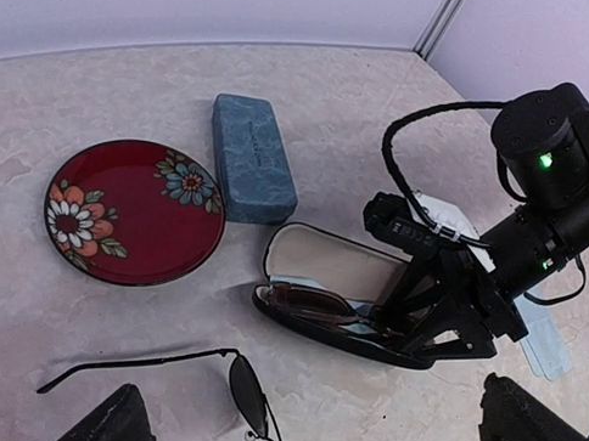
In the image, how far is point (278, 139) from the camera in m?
0.446

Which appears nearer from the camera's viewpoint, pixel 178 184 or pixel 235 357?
pixel 235 357

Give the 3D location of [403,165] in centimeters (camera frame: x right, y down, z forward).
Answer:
(14.5, -7.2, 55.6)

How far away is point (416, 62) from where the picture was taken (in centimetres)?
81.4

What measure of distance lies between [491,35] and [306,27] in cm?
39.8

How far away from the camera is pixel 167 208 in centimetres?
37.5

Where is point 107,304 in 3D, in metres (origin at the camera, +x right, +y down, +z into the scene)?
(-0.144, 0.066, 0.307)

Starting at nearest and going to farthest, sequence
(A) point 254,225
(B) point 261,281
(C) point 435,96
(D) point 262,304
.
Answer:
(D) point 262,304
(B) point 261,281
(A) point 254,225
(C) point 435,96

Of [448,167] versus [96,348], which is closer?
[96,348]

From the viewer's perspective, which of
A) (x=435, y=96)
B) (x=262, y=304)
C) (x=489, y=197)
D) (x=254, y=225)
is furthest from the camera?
(x=435, y=96)

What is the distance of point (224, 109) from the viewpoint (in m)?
0.445

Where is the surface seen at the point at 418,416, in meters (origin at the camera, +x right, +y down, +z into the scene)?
(0.104, 0.169, 0.333)

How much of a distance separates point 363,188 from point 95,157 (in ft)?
0.969

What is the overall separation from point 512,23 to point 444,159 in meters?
0.388

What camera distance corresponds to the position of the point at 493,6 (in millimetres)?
742

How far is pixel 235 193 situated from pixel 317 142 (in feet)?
0.587

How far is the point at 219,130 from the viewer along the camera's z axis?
1.412 feet

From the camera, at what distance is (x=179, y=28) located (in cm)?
56.9

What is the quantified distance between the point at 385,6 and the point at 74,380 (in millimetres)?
776

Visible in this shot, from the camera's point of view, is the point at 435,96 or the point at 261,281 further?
the point at 435,96

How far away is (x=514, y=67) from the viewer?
74.6 cm

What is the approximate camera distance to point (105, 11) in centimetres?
48.6

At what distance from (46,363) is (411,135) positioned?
0.549 meters
